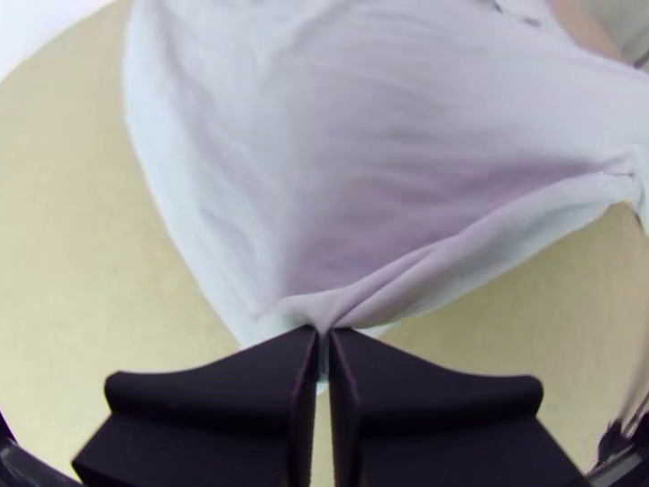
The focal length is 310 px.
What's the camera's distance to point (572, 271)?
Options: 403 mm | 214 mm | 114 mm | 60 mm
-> 214 mm
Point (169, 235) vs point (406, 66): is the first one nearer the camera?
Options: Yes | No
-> Yes
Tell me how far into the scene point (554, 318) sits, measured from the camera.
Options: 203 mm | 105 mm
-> 203 mm
